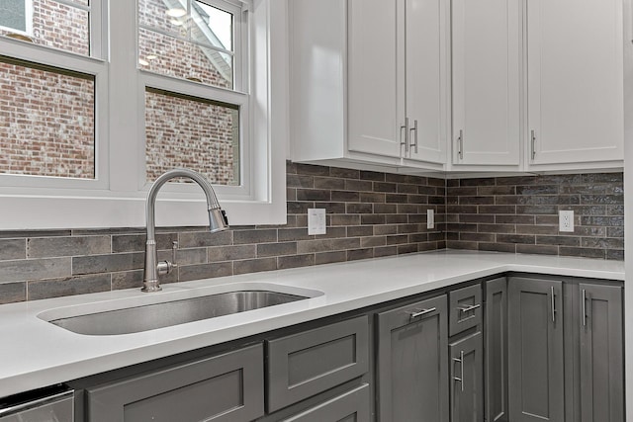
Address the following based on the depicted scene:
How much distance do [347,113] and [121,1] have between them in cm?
93

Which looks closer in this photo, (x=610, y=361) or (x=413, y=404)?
(x=413, y=404)

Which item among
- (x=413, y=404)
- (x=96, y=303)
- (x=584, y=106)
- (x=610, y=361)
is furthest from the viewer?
(x=584, y=106)

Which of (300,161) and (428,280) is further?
(300,161)

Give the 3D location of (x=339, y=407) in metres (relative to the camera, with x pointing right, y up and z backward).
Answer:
(0.07, -0.57, -1.43)

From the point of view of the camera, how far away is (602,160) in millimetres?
2449

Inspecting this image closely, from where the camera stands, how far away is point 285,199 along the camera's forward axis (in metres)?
2.17

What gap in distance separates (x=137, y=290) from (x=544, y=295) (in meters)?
1.77

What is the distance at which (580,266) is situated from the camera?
91.1 inches

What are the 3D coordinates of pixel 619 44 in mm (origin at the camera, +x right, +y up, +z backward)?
(1489, 816, -2408)

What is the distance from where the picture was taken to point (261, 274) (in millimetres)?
2037

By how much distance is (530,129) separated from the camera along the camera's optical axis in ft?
8.74

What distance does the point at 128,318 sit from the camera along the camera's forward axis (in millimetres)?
1462

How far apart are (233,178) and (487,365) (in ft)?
4.71

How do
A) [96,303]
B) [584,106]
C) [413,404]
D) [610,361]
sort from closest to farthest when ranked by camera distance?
[96,303], [413,404], [610,361], [584,106]

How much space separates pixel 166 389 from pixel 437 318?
1.17m

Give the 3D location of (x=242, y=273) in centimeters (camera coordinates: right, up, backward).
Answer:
(-30, -26, -203)

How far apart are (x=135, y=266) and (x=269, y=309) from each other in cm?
63

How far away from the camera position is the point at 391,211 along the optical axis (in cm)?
282

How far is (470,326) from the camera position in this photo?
6.90 feet

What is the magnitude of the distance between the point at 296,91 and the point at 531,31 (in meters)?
1.40

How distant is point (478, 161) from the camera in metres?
2.68
